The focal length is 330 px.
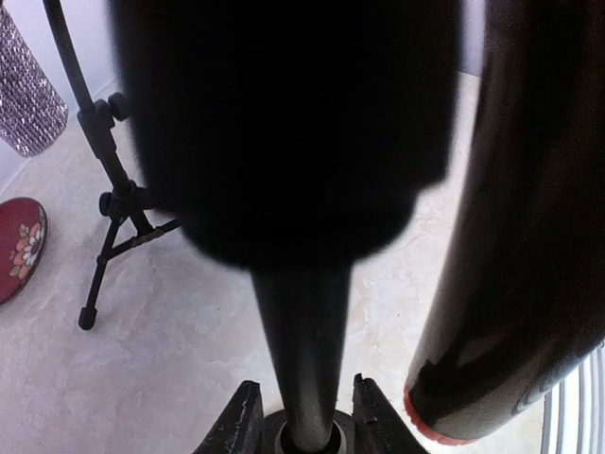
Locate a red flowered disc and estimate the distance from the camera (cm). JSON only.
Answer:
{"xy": [19, 248], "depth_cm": 28.9}

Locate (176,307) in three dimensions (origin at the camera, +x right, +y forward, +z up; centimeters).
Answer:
(-11.1, 27.3, -7.0)

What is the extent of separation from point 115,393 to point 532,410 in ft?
1.183

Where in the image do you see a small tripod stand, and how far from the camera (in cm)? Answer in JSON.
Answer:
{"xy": [113, 199], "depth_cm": 24.8}

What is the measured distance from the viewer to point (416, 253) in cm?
31.6

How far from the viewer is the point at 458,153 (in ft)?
1.342

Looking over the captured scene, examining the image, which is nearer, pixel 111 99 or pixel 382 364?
pixel 111 99

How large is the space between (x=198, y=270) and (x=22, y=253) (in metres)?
0.224

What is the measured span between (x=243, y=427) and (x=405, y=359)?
216 mm

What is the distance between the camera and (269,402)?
9.07 inches

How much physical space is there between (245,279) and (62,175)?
1.009ft

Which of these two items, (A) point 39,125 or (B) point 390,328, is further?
(B) point 390,328

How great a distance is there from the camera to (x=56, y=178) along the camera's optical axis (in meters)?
0.366

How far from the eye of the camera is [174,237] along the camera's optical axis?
31.8cm

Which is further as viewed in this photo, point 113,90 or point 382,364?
point 113,90

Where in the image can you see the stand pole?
(302, 359)

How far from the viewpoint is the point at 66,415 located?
20.3cm

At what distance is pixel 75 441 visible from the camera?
0.191m

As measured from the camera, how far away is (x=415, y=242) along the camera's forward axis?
12.73 inches

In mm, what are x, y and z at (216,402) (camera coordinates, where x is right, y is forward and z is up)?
(-67, 228, -135)
